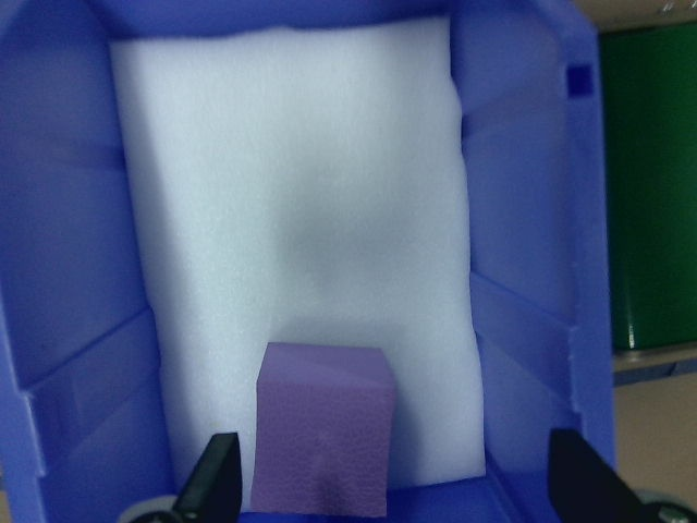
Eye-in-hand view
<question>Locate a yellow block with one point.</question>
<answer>Not in the image</answer>
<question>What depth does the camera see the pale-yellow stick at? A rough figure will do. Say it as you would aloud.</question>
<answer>No pale-yellow stick visible</answer>
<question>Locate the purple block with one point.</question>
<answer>(321,444)</answer>
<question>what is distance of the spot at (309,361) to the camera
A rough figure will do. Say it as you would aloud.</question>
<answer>Two hundred forty-two millimetres</answer>
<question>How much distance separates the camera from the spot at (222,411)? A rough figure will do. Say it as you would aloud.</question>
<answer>Two hundred sixty-eight millimetres</answer>
